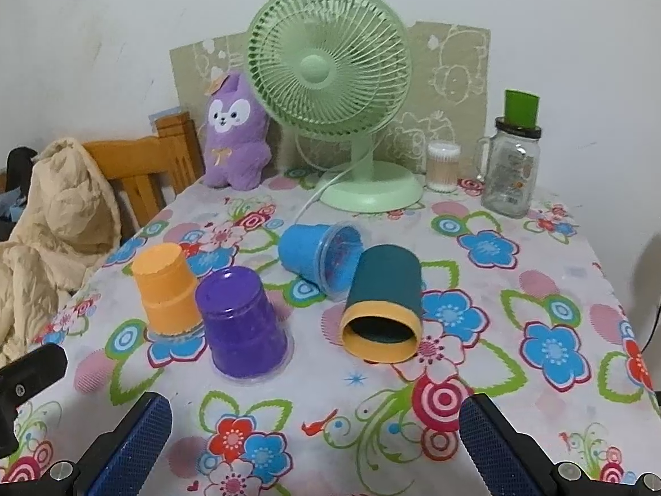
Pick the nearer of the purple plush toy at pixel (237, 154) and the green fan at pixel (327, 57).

the green fan

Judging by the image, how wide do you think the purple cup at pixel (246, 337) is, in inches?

around 2.3 inches

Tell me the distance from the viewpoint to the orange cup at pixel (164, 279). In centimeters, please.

around 29.3 centimeters

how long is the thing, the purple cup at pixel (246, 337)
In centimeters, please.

around 9.2 centimeters

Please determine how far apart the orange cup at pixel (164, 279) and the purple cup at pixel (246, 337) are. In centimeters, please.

around 10.2 centimeters

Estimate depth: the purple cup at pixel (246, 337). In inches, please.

around 10.2 inches

